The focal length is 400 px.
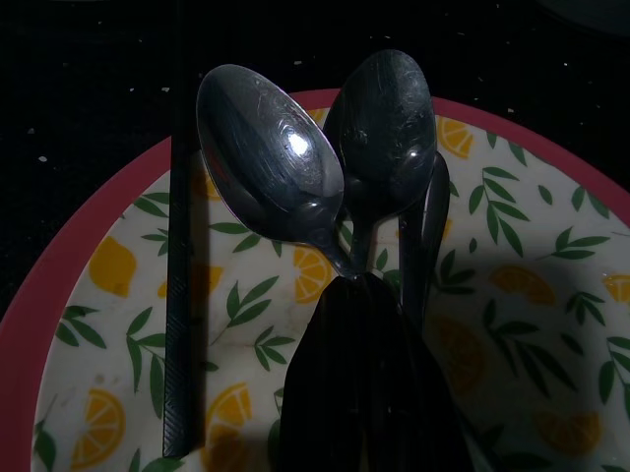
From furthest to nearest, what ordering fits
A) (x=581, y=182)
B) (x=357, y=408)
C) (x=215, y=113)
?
(x=581, y=182) > (x=215, y=113) > (x=357, y=408)

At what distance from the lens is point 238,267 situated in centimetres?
12.8

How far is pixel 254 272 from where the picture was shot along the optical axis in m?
0.13

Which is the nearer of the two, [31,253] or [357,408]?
[357,408]

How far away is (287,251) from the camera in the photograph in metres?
0.13

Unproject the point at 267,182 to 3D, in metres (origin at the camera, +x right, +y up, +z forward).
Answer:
(-0.015, 0.015, 0.115)

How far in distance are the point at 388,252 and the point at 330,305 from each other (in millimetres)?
45

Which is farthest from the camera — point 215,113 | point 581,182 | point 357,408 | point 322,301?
point 581,182

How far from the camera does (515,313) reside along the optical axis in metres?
0.13

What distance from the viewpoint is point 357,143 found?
0.12 metres

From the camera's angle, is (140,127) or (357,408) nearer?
(357,408)

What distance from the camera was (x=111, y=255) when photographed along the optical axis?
4.86 inches

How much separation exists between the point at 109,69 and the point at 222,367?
0.497 feet

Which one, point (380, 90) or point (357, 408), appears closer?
point (357, 408)

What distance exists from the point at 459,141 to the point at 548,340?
7.9cm

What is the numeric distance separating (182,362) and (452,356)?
0.08 meters

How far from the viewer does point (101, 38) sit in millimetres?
195

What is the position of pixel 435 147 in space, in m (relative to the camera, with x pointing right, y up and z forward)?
(0.037, 0.028, 0.125)

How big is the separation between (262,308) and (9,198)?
0.10 meters

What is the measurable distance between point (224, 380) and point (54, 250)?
0.07 m

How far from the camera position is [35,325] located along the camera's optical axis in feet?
0.36

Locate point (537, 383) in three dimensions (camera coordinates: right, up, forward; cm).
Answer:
(6.7, -4.5, 12.0)

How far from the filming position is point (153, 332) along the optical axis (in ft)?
0.38
